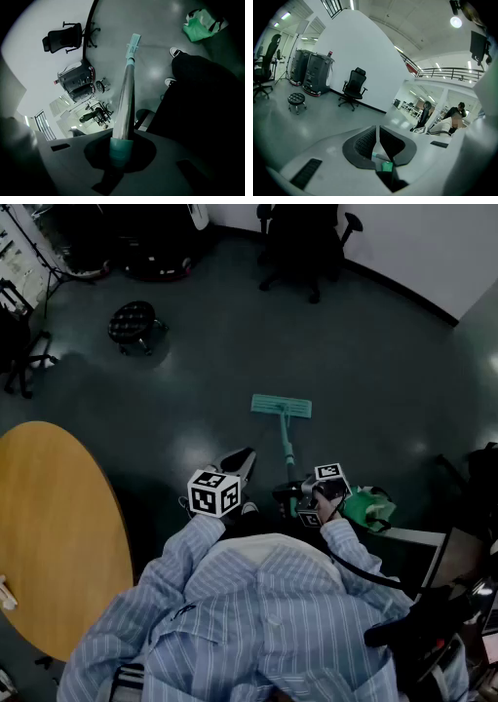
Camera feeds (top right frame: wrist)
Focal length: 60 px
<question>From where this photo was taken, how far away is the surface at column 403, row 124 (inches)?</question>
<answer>Around 93.0 inches.</answer>
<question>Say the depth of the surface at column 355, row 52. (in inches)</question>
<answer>I'd estimate 59.0 inches.</answer>
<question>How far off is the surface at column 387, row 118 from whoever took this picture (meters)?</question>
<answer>Maybe 2.179 meters.</answer>
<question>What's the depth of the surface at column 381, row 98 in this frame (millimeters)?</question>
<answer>2205 millimeters or so.</answer>
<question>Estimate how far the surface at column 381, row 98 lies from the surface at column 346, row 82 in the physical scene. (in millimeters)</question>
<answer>I get 1371 millimeters.</answer>
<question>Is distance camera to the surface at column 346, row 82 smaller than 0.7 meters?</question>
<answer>Nope.</answer>
